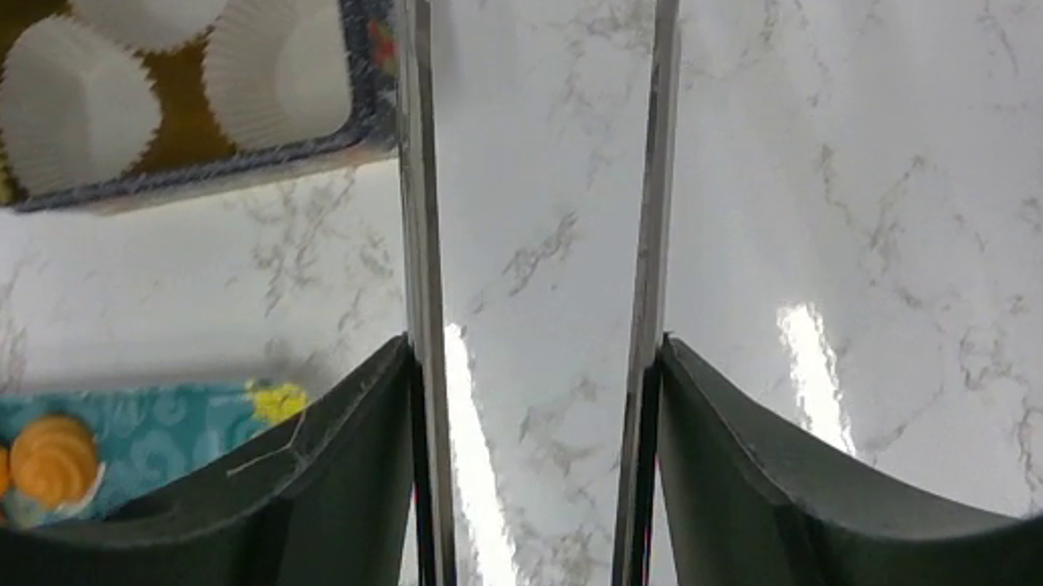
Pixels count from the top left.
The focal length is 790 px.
Q1. How much is the width of the orange cookie @ (51, 455)? Answer in a sentence.
A1. Width-wise, the orange cookie @ (51, 455) comes in at 4.1 cm.

Q2. The teal floral tray @ (158, 435) and the orange cookie @ (51, 455): distance? Answer in a sentence.
A2. A string stretched from the teal floral tray @ (158, 435) to the orange cookie @ (51, 455) would measure 4.8 cm.

Q3. Quick one: depth of the teal floral tray? Answer in a sentence.
A3. The distance between the lens and the teal floral tray is 34.5 cm.

